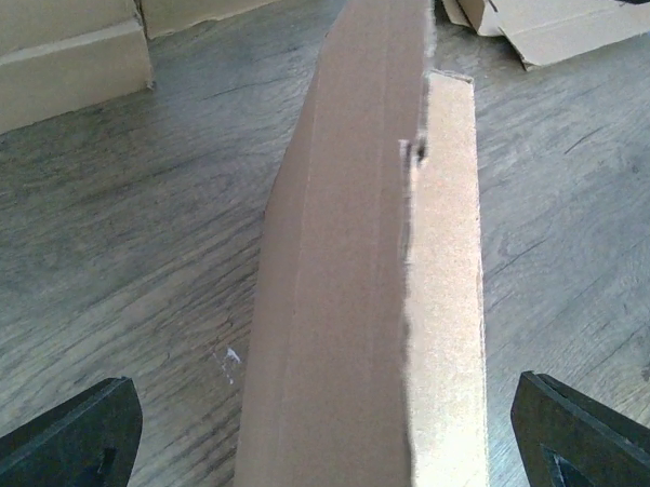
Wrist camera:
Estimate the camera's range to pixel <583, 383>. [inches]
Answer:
Looking through the camera, pixel <583, 383> is about 14.0 inches away.
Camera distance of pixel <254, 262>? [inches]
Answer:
From where the picture was taken, pixel <254, 262> is about 12.2 inches away.
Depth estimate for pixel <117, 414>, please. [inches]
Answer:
Pixel <117, 414> is at a depth of 3.4 inches.
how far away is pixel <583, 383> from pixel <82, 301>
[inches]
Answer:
A string stretched from pixel <82, 301> to pixel <583, 383> would measure 15.5 inches.
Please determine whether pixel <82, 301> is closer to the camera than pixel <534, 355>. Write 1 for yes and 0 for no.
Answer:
1
